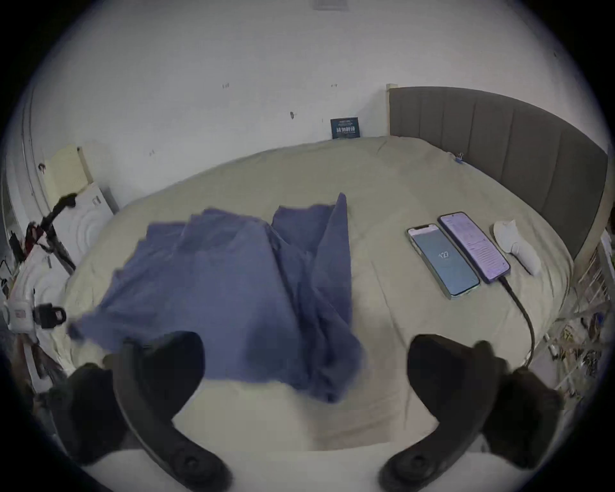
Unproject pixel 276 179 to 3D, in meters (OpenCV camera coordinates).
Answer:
(-0.095, -0.206, 0.531)

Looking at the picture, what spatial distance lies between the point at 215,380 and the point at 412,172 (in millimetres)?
604

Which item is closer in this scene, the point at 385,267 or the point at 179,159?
the point at 385,267

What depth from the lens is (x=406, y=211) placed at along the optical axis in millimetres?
324

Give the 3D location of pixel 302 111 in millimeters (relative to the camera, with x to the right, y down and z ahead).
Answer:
(-27, -784, 871)

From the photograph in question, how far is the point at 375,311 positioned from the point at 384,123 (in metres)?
1.22

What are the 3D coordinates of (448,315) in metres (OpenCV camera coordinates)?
(0.180, 0.088, 0.175)

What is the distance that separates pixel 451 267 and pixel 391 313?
4.91 inches

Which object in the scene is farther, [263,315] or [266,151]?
[266,151]

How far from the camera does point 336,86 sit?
78.3 cm

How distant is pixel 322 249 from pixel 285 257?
54 mm

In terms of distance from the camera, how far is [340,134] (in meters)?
0.98

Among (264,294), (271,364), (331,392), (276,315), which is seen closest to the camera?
(331,392)

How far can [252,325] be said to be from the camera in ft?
0.66

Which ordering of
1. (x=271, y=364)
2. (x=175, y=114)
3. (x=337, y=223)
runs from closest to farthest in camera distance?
1. (x=271, y=364)
2. (x=337, y=223)
3. (x=175, y=114)

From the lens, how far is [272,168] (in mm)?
633

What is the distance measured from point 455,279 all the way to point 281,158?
75.3 centimetres

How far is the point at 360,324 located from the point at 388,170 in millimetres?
431

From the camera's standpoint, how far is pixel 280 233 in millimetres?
314

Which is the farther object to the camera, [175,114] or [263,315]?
[175,114]

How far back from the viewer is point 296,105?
33.13 inches

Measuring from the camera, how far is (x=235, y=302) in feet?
0.73

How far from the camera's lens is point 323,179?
47.2cm
